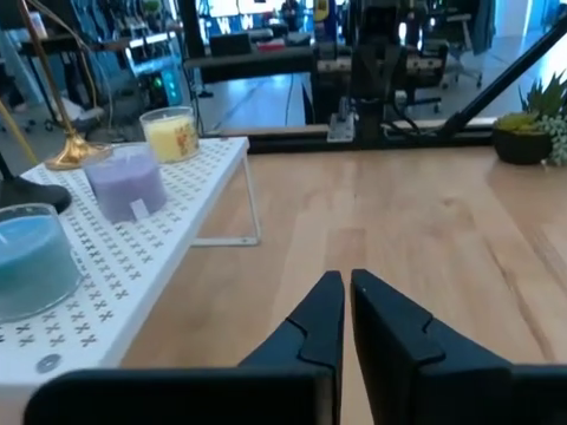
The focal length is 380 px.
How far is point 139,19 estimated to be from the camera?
3764 millimetres

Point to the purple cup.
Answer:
(128, 187)

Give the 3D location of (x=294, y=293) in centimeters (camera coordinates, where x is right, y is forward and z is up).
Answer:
(1.2, 40.1, -8.5)

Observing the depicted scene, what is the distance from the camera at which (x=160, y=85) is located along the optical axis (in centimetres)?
379.8

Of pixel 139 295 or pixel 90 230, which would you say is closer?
pixel 139 295

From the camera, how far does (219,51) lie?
42.53 inches

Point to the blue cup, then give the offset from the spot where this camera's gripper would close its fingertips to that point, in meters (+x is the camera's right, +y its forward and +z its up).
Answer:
(13,260), offset (-0.147, 0.083, -0.003)

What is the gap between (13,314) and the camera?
0.20 m

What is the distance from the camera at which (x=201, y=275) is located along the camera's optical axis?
17.70 inches

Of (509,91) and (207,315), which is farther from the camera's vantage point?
(509,91)

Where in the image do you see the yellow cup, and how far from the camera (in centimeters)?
(171, 133), 37.6 centimeters

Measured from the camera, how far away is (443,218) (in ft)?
1.62

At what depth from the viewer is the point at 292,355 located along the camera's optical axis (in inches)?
2.39

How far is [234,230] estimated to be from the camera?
52.7cm

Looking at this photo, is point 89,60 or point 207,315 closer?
point 207,315

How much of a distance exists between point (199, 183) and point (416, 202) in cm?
33.3

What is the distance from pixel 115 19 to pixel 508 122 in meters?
3.92

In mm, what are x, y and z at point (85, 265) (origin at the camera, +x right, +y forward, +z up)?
(-122, 243, -33)

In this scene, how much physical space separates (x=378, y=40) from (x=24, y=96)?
14.716 feet

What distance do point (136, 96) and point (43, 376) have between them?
3841 millimetres
